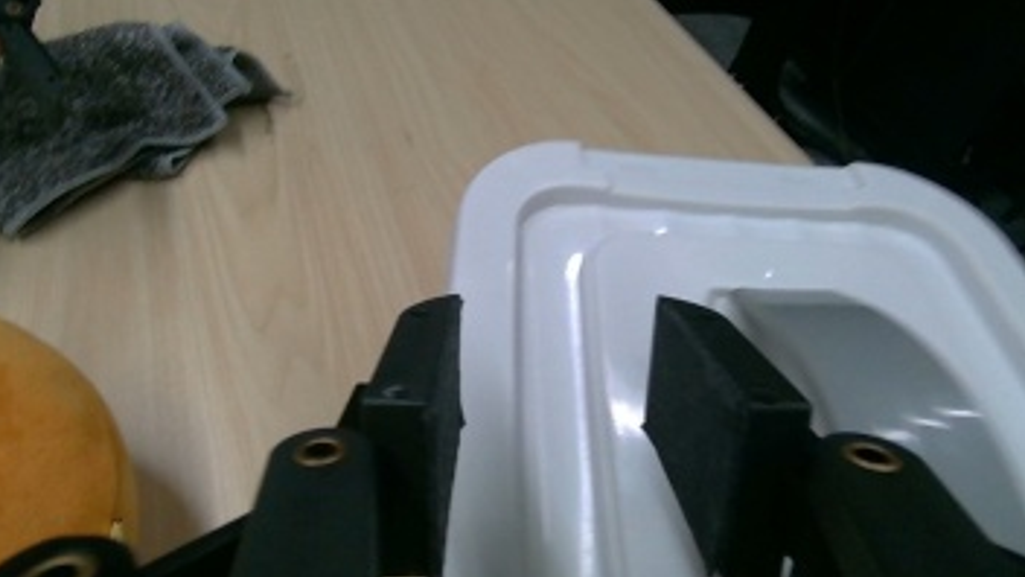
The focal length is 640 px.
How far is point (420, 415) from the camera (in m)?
0.07
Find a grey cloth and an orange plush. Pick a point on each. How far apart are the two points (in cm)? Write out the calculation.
Grey cloth: at (152, 85), depth: about 35.1 cm
Orange plush: at (4, 467), depth: about 17.3 cm
Difference in the image plane: about 17.5 cm
Depth difference = 35.1 - 17.3 = 17.8 cm
Distance = sqrt(difference in the image plane^2 + depth difference^2) = sqrt(17.5^2 + 17.8^2) = 25.0 cm
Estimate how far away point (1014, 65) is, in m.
1.23
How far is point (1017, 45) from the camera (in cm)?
121.2
